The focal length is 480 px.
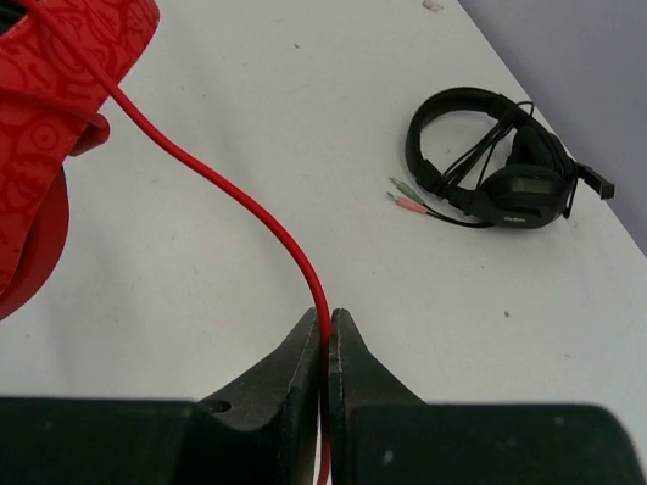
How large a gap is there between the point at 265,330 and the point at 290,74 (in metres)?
0.32

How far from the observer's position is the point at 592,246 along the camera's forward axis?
0.54 m

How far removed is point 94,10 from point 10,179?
0.06m

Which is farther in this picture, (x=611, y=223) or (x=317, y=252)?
(x=611, y=223)

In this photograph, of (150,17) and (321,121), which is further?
(321,121)

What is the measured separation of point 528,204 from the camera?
470 millimetres

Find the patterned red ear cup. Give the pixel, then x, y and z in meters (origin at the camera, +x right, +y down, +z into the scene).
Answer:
(20, 115), at (-0.081, -0.034, 0.132)

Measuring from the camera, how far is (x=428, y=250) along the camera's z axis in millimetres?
496

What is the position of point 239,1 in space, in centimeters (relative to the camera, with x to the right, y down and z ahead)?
(-10.6, -30.5, 62.6)

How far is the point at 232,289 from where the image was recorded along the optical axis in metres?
0.44

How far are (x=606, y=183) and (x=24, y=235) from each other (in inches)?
18.54

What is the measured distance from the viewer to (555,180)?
1.542ft

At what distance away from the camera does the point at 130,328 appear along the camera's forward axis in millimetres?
406

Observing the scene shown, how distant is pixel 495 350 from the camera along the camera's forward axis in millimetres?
454

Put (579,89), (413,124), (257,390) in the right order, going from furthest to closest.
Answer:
1. (579,89)
2. (413,124)
3. (257,390)

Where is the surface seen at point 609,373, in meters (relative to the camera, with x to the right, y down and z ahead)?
(0.293, 0.134, 0.463)

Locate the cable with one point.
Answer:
(227, 188)

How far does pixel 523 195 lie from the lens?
18.41 inches

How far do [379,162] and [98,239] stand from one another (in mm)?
297
